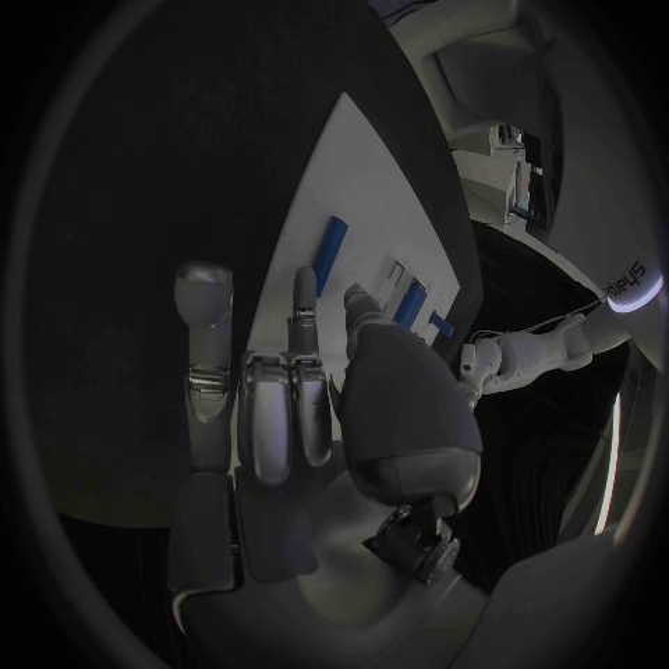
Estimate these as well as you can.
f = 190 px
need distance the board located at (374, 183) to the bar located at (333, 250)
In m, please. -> Roughly 0.066 m
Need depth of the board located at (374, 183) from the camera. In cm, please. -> Roughly 13.9 cm
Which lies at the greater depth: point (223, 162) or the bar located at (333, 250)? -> The bar located at (333, 250)
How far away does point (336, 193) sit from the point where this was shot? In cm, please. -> Roughly 12.7 cm
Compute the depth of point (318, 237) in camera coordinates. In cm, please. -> Roughly 13.6 cm
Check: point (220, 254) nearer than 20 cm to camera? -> Yes
